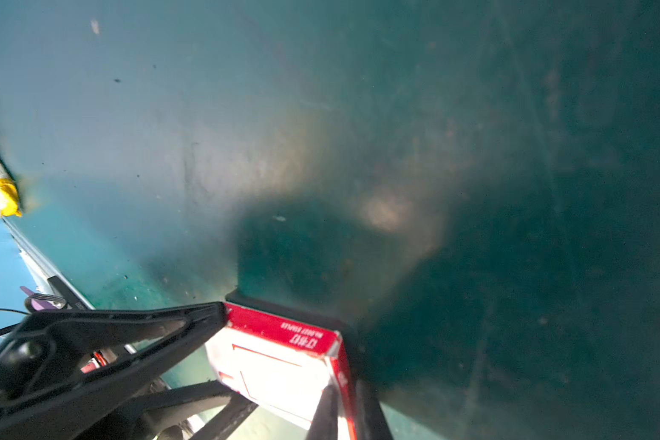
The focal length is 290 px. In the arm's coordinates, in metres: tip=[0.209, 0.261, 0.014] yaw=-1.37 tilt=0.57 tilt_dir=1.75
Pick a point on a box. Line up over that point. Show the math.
Box: at (276, 358)
Where the gripper would land: (353, 376)
Offset right in the picture ≈ -0.023 m
Offset up in the picture ≈ 0.008 m
Picture right, in the arm's axes = (cos(yaw), sin(yaw)) = (cos(-1.37), sin(-1.37)) = (0.199, -0.980)
Picture up, in the arm's axes = (-sin(yaw), cos(yaw)) = (0.980, 0.199)
Move = offset right × picture right + offset up × picture up = -0.023 × (0.199, -0.980) + 0.008 × (0.980, 0.199) = (0.003, 0.024) m
New position = tip + move = (0.209, 0.261) + (0.003, 0.024) = (0.212, 0.285) m
Length of the move = √(0.003² + 0.024²) = 0.024 m
Lined up before moving (within 0.02 m)? 0.024 ≥ 0.02, so no
